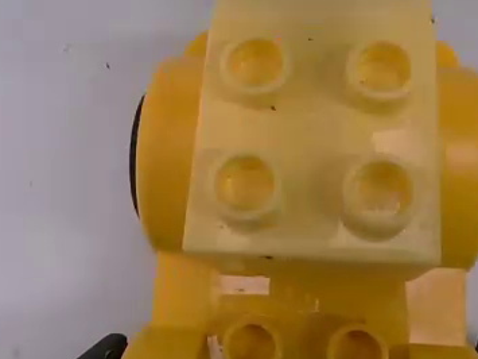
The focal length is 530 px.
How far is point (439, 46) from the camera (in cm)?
9.5
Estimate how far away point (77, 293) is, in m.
0.11
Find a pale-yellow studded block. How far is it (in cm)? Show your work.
Pixel: (315, 166)
Opposite edges: (198, 120), (437, 130)
Span in pixels = sqrt((437 - 198)^2 + (130 - 120)^2) = 239 px
Actual span: about 3.3 cm
Distance = focal length * actual span / span in pixels = 530 * 3.3 / 239 = 7.3 cm
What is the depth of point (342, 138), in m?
0.07
